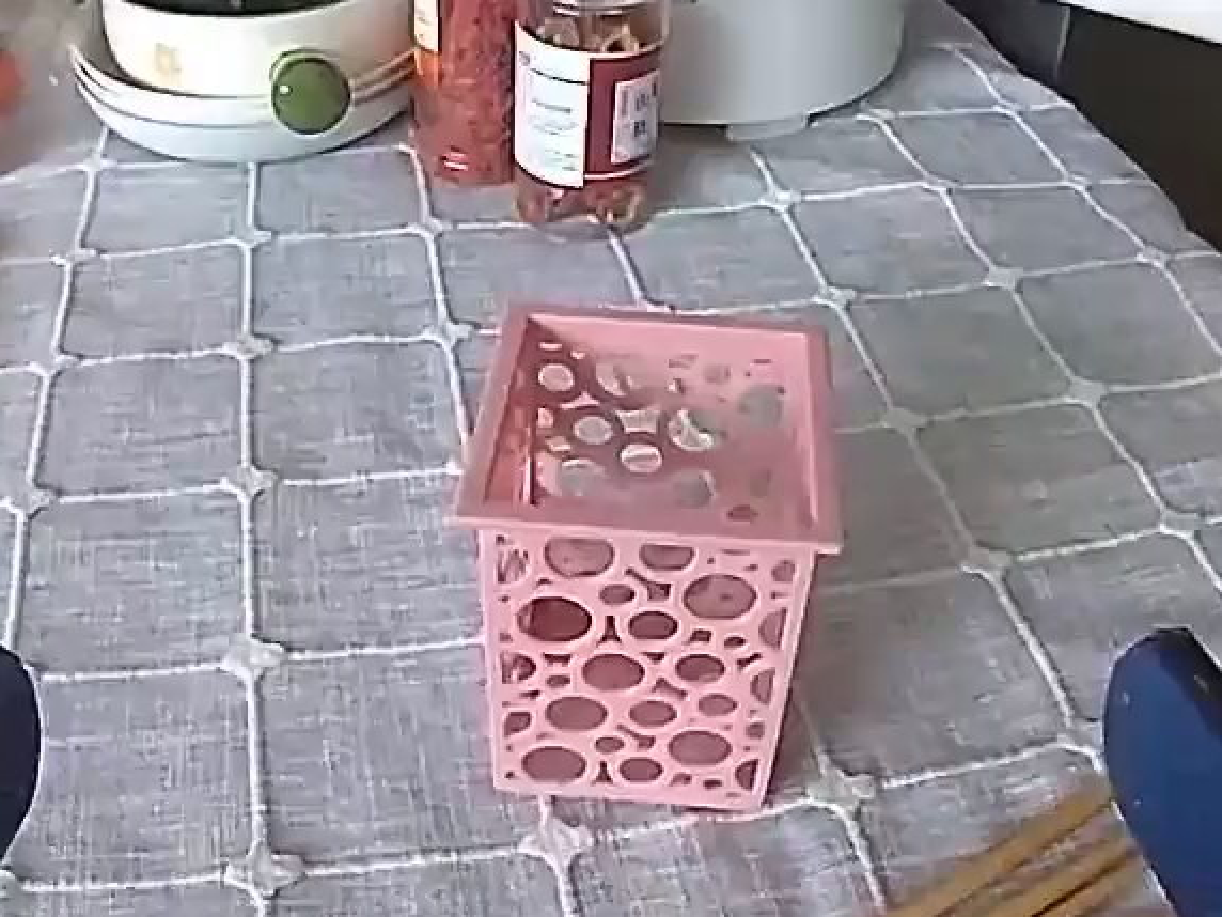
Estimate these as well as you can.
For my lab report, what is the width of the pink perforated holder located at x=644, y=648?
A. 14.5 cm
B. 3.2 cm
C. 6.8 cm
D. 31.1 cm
C.

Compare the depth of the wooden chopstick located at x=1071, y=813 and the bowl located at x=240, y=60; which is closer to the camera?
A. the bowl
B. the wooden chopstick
B.

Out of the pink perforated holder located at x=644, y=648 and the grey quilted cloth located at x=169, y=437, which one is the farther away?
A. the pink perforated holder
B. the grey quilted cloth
B.

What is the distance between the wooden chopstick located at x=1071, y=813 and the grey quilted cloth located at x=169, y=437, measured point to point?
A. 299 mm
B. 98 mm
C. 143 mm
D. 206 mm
A.

